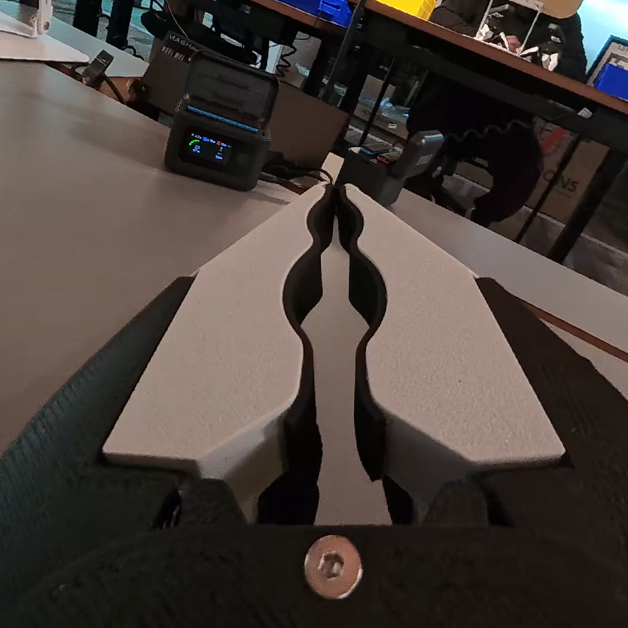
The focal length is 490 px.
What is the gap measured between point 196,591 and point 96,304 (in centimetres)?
20.4

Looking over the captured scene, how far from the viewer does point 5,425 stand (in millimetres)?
177

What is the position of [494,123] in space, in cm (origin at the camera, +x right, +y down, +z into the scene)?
(60.2, -63.9, 149.8)

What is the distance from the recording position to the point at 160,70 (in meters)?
0.555

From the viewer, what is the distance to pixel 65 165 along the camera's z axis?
1.078 ft

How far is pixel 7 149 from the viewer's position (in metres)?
0.317

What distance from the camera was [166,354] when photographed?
0.275 ft

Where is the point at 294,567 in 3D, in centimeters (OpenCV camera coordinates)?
(-0.2, 2.5, 5.6)

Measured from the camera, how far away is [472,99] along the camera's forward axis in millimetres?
1521

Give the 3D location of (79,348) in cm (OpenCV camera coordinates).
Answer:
(-9.6, 1.1, 21.2)

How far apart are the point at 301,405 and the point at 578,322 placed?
0.416 m

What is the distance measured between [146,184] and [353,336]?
0.190 metres

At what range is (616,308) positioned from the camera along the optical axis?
483 mm

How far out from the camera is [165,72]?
55.4 cm

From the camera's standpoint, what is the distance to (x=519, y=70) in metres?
1.324
